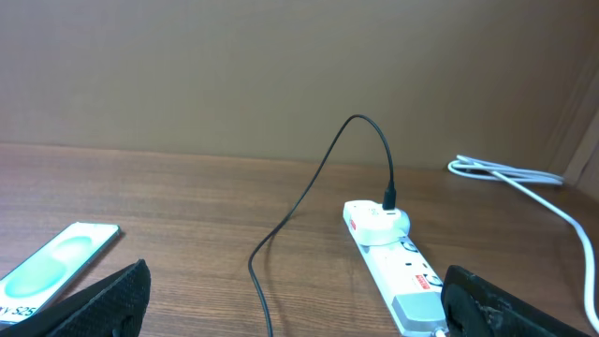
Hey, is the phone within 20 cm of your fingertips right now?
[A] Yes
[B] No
B
